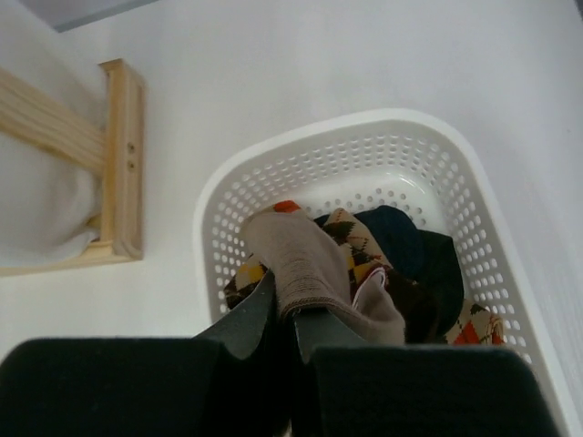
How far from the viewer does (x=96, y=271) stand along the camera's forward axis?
424 millimetres

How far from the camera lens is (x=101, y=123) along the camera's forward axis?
15.64 inches

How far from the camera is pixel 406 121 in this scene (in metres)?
0.288

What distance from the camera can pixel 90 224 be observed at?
1.315ft

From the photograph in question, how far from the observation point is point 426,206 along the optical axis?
0.349 m

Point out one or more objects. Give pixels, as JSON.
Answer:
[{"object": "brown sock", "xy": [301, 259]}]

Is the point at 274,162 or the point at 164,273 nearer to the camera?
the point at 274,162

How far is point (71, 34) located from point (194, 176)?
328 mm

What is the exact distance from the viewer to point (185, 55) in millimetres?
467

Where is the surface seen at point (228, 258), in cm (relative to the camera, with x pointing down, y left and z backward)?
(3.4, 6.0, -33.7)

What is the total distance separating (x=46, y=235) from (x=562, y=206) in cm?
48.0

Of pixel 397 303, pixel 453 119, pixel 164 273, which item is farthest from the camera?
pixel 164 273

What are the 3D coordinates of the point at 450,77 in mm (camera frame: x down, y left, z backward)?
(-154, -170, -378)

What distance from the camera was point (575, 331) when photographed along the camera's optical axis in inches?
11.94

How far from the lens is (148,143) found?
0.447 meters

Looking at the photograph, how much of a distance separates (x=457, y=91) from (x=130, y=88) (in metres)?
0.375

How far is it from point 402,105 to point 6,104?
365mm

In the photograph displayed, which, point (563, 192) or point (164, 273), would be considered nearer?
point (563, 192)
